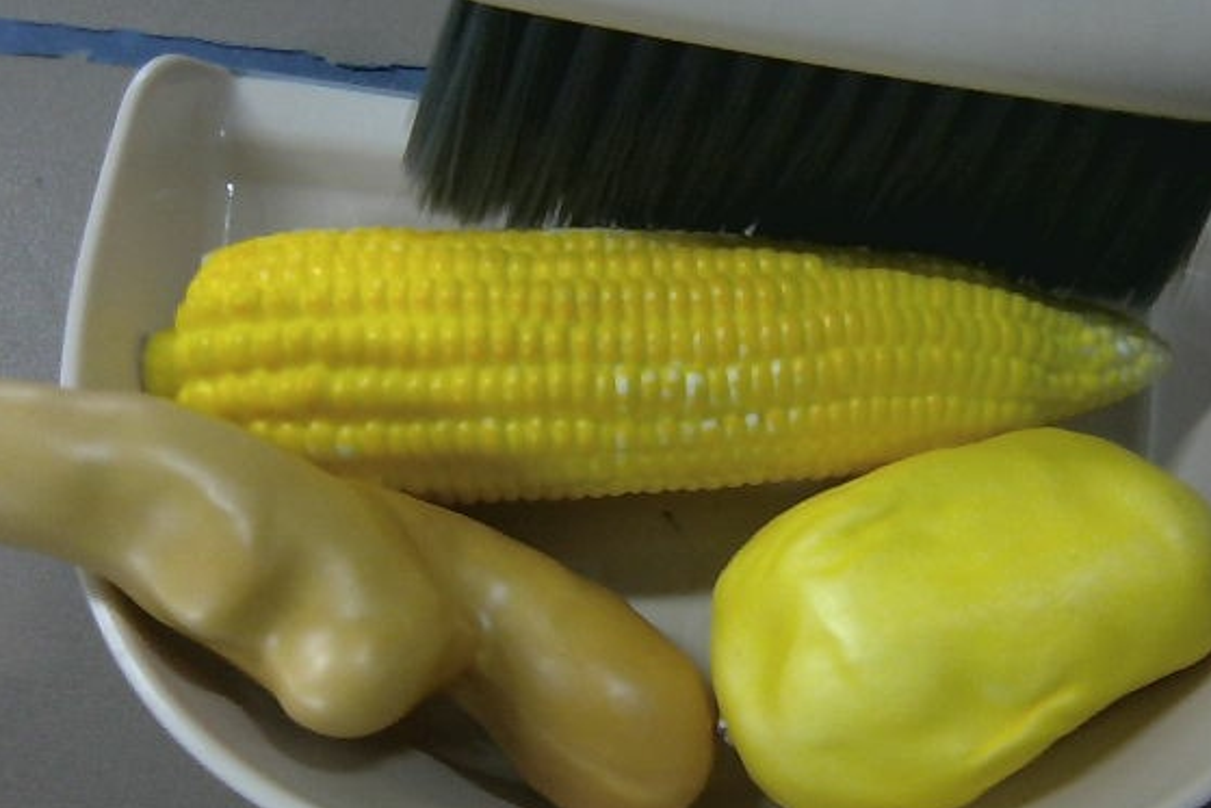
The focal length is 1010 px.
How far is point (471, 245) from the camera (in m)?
0.168
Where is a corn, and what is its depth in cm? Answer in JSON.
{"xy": [633, 371], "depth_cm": 16.7}
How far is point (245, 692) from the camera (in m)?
0.150
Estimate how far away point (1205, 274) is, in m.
0.213
